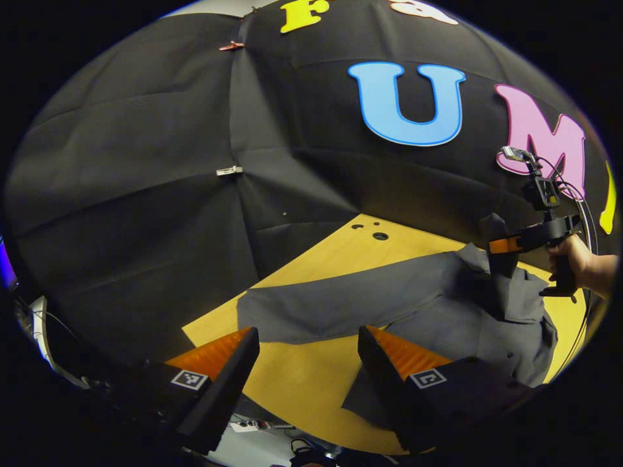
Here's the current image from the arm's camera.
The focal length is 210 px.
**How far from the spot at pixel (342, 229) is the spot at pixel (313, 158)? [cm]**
Around 32.3cm.

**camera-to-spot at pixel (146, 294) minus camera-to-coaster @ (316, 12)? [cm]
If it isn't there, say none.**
none

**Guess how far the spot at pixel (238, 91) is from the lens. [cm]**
58.3cm from the camera.

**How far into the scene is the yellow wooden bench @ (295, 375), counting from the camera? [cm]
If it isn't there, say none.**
Depth: 24.9cm.

